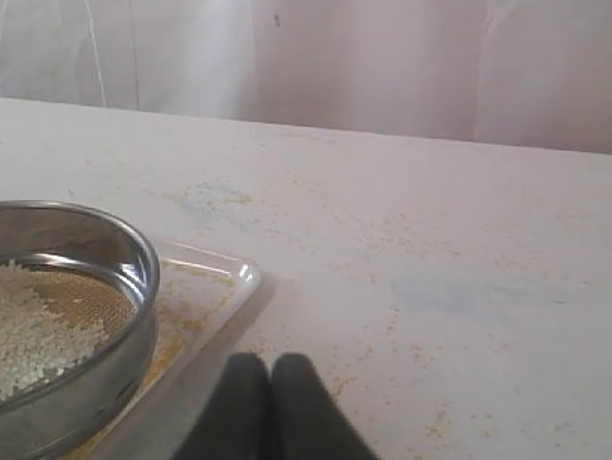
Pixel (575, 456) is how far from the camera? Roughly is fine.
About 0.37 m
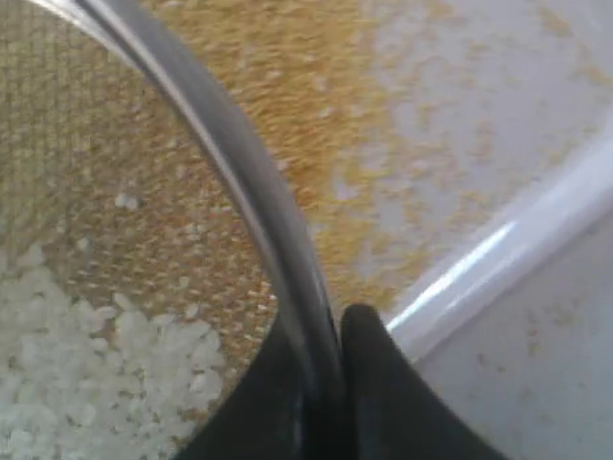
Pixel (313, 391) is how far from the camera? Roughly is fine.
About 0.10 m
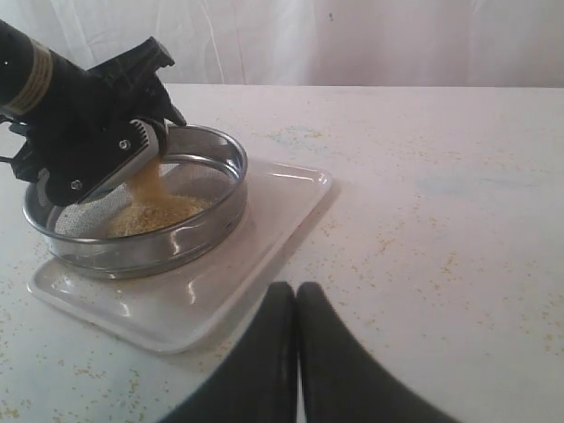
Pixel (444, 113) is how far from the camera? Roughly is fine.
About 0.59 m
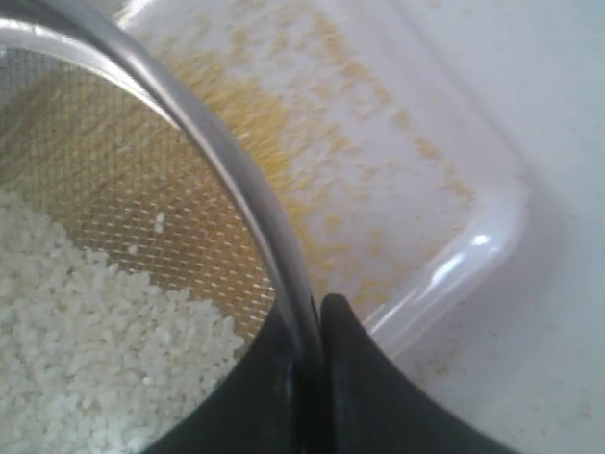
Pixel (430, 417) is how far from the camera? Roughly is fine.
About 0.07 m
